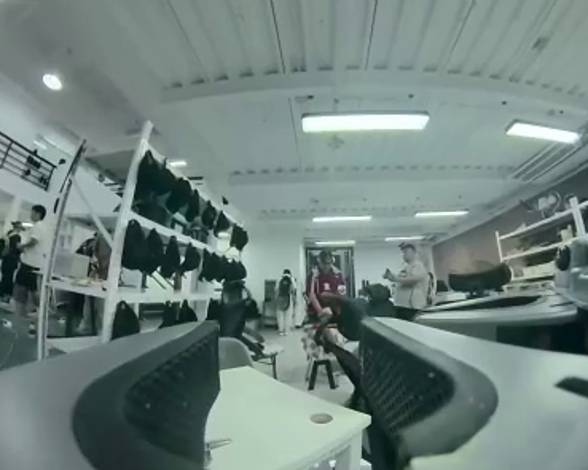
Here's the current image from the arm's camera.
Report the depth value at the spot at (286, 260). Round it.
5.2 m.
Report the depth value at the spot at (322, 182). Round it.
3.6 m.
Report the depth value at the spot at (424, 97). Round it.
2.0 m.
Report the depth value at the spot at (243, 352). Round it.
1.4 m.
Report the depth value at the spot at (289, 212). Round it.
4.9 m.
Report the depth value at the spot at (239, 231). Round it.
2.8 m.
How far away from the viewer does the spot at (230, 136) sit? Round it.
2.8 m.
